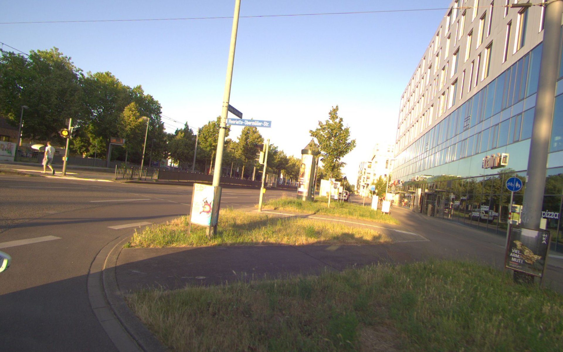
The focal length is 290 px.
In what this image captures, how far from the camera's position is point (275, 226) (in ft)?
28.7

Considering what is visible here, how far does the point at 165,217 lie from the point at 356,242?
220 inches

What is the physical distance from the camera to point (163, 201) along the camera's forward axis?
1165cm

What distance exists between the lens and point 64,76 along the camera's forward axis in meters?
38.1

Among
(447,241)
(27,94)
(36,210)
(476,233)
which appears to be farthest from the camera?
(27,94)

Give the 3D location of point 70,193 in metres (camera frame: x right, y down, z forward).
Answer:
(-7.07, 0.31, 9.63)

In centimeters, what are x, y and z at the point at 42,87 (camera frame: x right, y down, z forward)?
(-2994, -1158, 3602)

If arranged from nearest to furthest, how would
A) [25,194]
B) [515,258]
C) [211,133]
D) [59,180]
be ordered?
[515,258] < [25,194] < [59,180] < [211,133]

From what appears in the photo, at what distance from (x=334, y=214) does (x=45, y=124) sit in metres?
41.1

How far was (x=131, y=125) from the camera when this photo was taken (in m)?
34.8

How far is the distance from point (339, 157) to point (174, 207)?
12.6 meters

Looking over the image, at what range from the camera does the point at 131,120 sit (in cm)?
3496

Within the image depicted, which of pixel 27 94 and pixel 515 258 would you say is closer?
pixel 515 258

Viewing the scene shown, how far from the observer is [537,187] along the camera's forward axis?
19.6 ft

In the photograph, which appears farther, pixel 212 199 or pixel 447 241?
pixel 447 241

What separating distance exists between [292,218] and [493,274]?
627 cm

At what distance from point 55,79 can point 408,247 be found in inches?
1812

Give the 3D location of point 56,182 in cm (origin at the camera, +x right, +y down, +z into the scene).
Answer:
(-920, -3, 1175)

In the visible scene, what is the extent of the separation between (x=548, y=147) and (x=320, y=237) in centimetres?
536

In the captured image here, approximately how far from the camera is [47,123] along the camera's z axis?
3805cm

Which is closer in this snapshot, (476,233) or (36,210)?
(36,210)

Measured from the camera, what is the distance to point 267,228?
7765 millimetres

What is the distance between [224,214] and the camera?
377 inches
